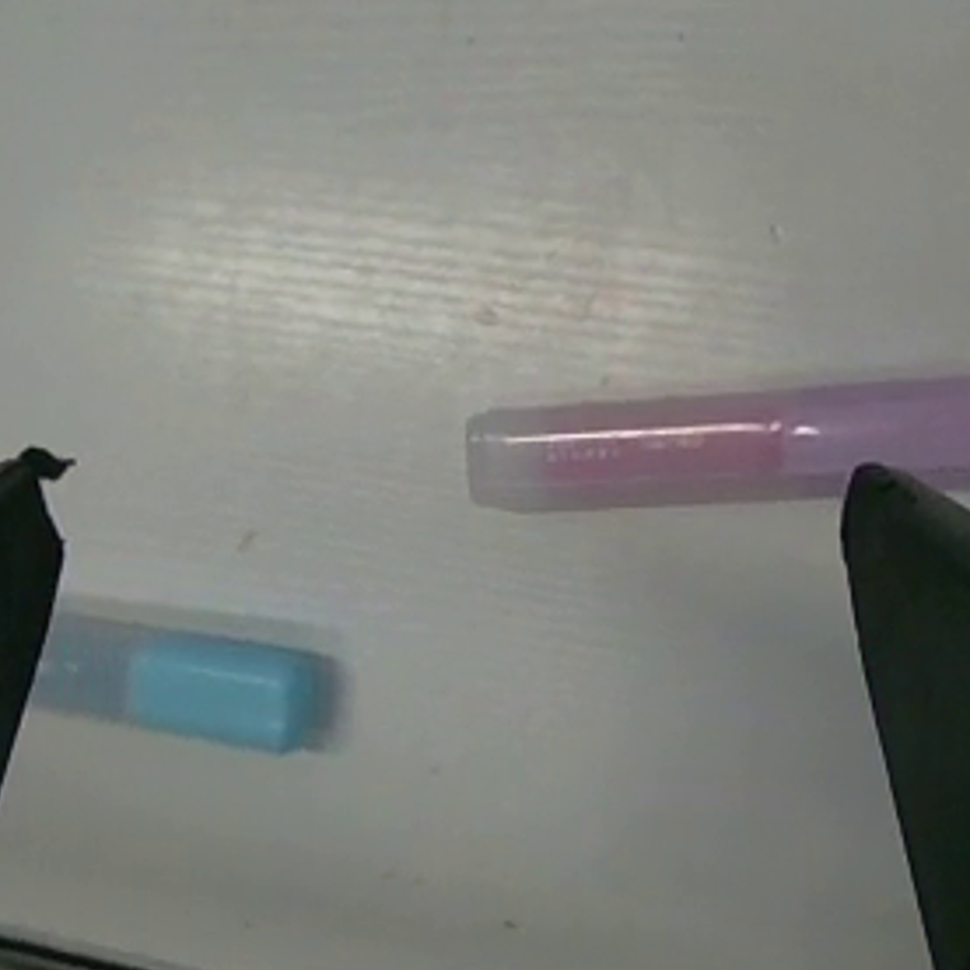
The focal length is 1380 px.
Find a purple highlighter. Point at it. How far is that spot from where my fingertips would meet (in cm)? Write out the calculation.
Where the fingertips would meet: pixel (444, 503), depth ≈ 14.9 cm
Purple highlighter: pixel (740, 446), depth ≈ 30.6 cm
Forward = object depth - fingertip depth = 30.6 - 14.9 = 15.7 cm
Right of the fingertips ≈ 5.9 cm
Down from the fingertips ≈ 0.8 cm
Distance = sqrt(forward^2 + right^2 + down^2) = sqrt(15.7^2 + 5.9^2 + 0.8^2) = 16.8 cm
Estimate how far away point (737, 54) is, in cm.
32.0
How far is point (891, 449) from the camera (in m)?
0.294
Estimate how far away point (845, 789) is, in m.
0.302
